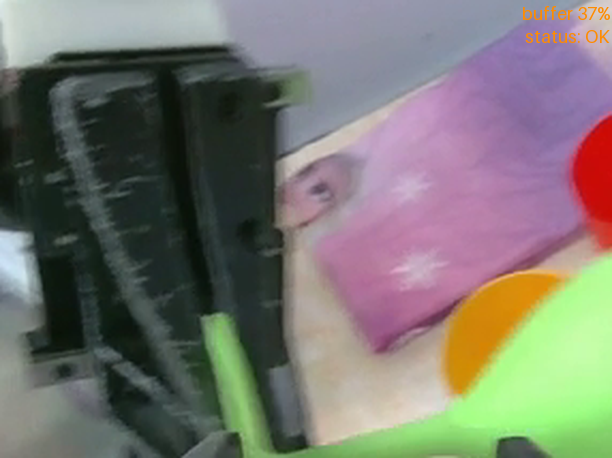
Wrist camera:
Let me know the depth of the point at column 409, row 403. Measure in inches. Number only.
23.0
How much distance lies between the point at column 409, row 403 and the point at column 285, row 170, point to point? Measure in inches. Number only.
11.6
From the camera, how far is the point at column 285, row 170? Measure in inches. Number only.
31.6
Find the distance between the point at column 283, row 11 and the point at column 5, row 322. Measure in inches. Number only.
15.9
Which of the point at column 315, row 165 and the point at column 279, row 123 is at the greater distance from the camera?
point at column 315, row 165
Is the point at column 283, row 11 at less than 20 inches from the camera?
no
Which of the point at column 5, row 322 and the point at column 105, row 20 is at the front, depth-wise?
point at column 105, row 20
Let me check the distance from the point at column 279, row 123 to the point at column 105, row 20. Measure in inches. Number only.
2.0
